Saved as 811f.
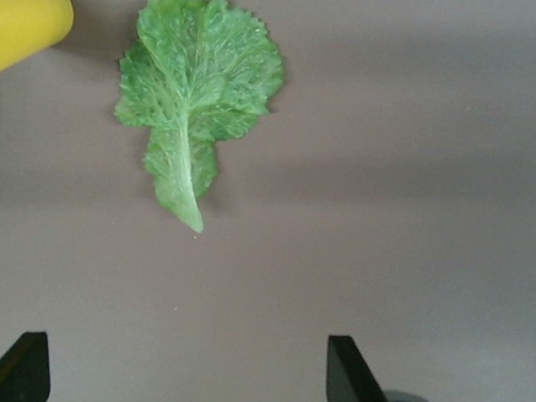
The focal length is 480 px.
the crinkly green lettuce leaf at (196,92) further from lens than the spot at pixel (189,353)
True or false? false
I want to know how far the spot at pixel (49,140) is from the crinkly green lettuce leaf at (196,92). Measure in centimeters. 13.3 centimeters
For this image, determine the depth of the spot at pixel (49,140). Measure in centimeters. 36.7 centimeters
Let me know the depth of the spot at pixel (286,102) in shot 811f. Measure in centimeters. 36.4 centimeters
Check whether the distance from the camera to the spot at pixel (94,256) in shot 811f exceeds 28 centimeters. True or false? true
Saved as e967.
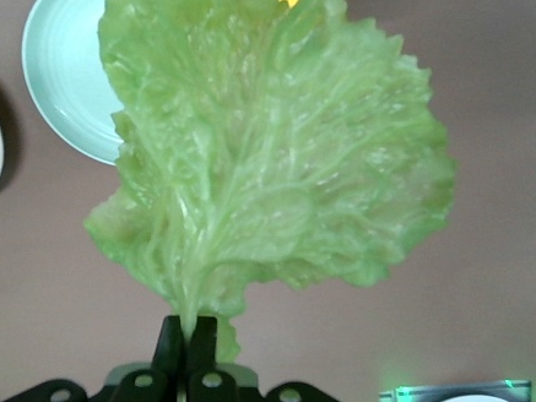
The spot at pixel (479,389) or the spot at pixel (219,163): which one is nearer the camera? the spot at pixel (219,163)
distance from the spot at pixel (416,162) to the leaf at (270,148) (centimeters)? 4.3 centimeters
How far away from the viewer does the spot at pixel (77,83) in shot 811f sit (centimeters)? 34.8 centimeters
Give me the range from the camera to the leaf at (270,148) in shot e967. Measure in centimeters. 13.5 centimeters
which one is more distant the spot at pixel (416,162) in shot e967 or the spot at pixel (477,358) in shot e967 the spot at pixel (477,358) in shot e967
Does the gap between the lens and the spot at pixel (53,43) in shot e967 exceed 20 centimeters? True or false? true
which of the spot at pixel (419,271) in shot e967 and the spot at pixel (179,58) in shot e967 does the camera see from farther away the spot at pixel (419,271) in shot e967
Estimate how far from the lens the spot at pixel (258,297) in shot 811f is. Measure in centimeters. 44.9 centimeters
